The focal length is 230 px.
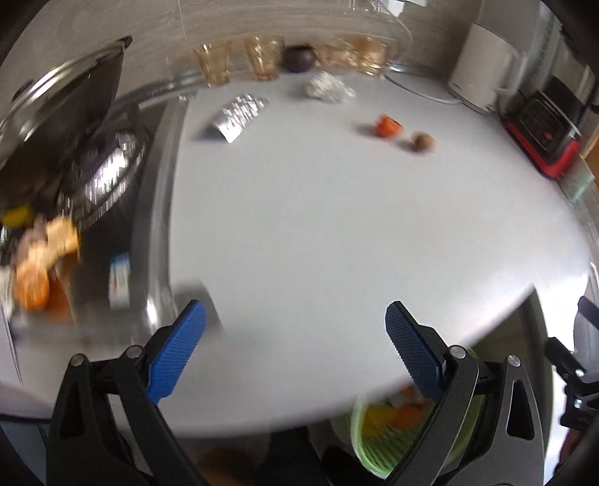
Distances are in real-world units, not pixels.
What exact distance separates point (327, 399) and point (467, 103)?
2.249 feet

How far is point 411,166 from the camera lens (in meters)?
0.25

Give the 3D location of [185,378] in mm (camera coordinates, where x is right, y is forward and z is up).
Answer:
(-88, 146, -107)

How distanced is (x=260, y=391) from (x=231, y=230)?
14.1cm

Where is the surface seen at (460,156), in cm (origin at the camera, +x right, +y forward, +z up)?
(26.2, 27.8, 14.0)

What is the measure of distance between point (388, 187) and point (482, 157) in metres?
0.25

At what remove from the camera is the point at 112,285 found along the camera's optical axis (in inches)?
6.59

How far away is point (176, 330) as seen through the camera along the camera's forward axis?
0.08 m

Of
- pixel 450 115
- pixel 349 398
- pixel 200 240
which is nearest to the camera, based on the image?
pixel 349 398

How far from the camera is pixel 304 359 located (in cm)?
15.7

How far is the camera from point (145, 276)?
175 millimetres

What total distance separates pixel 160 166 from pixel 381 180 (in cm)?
26.6

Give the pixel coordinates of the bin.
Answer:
[369,449]

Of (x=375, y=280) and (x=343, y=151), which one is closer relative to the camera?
(x=375, y=280)

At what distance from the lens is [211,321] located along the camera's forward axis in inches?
6.65

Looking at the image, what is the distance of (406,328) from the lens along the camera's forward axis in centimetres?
8.6

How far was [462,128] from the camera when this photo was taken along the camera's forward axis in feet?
1.07

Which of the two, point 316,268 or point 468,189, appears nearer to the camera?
point 316,268
